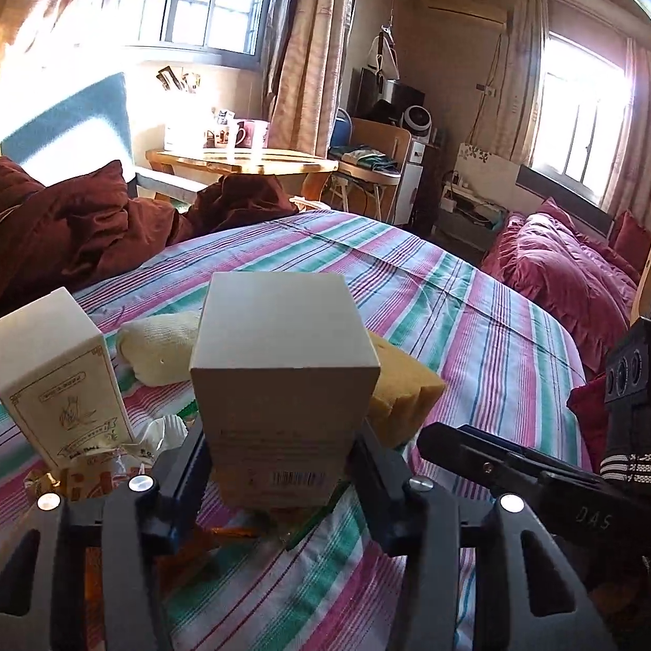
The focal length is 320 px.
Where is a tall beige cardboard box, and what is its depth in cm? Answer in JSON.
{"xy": [285, 367], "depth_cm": 8.1}
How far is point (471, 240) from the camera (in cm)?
209.4
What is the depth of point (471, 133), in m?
1.936
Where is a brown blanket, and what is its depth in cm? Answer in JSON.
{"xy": [71, 223], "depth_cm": 24.1}
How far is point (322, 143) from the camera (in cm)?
137.8
